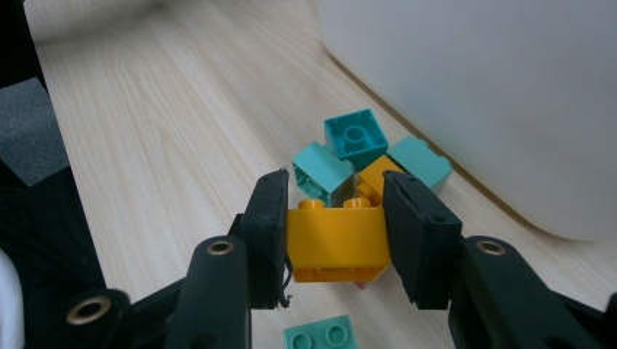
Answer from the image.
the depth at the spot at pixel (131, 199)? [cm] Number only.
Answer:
21.0
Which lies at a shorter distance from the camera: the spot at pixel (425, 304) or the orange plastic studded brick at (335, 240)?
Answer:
spot at pixel (425, 304)
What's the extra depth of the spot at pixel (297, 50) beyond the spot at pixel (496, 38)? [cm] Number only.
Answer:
15.5
